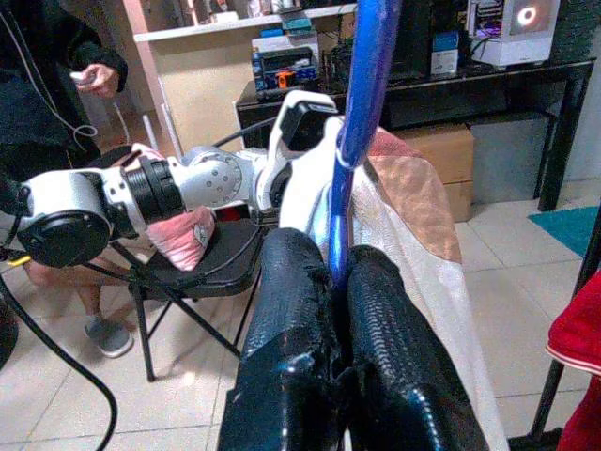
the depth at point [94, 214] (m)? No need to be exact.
0.32 m
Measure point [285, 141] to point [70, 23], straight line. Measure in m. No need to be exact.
0.93 m
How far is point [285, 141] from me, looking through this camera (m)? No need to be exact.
0.32 m
